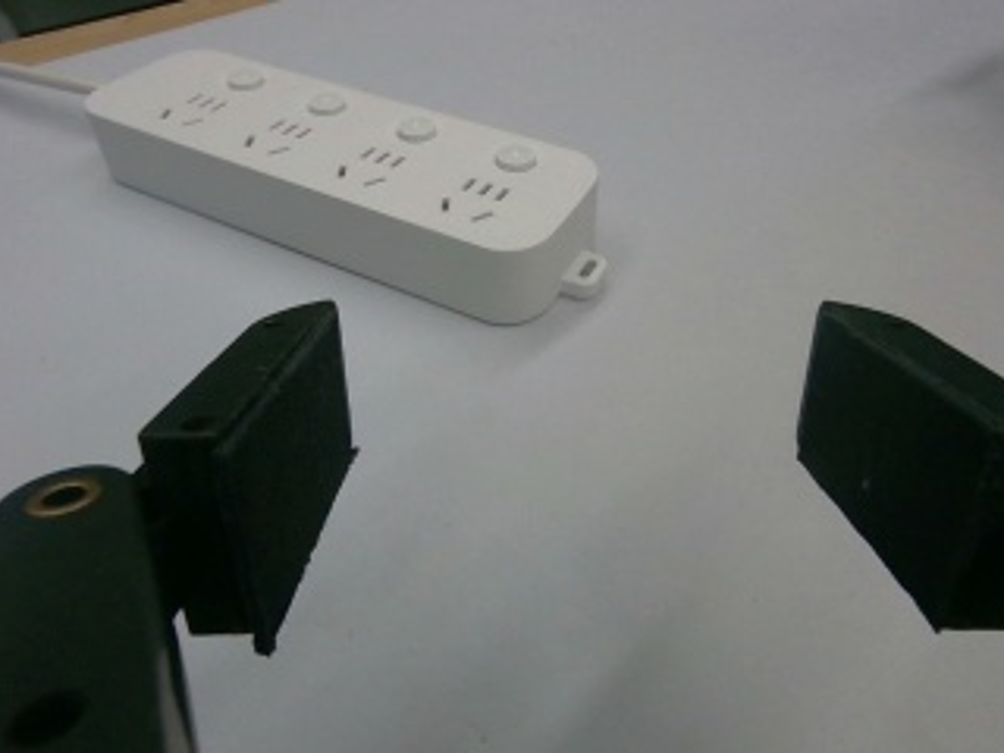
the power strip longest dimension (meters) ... 0.203
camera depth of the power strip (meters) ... 0.227
